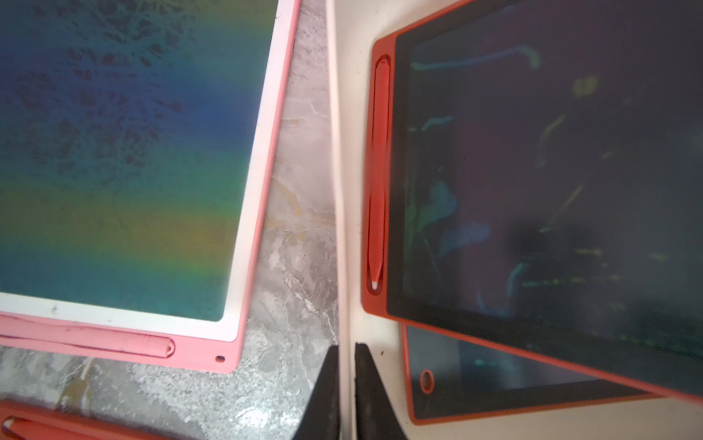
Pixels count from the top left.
Prompt: What's the along-axis gap between the gripper tips and the writing tablet near (533, 240)? Reply in plain English.
Response: The writing tablet near (533, 240) lies ahead of the gripper tips, along the gripper axis, by 8 millimetres.

Prompt: Could you work out how far sideways the hand must move to line up with the stylus near (382, 78)? Reply in plain English.
Response: The arm's lateral step to align the jaws with the stylus near (382, 78) is 17 millimetres to the right.

Prompt: The writing tablet near (533, 240) left of the gripper?
Response: No.

